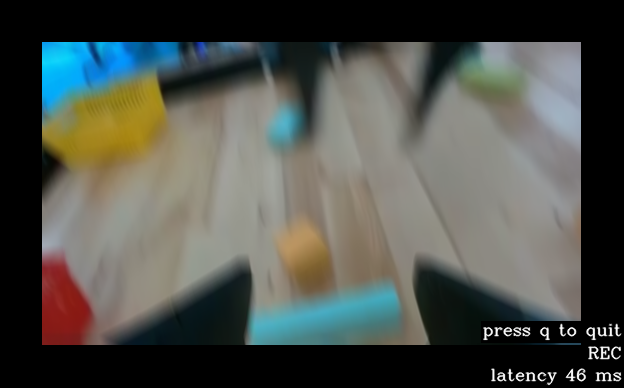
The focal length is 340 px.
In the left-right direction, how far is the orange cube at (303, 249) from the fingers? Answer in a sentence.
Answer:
In the left-right direction, the orange cube at (303, 249) is displaced from the claw by 1.0 centimetres left.
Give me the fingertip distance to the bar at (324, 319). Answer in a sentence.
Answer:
The gap from the gripper tips to the bar at (324, 319) is around 9.9 centimetres.
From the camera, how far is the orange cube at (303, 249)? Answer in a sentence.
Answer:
The distance between the lens and the orange cube at (303, 249) is 23.9 centimetres.
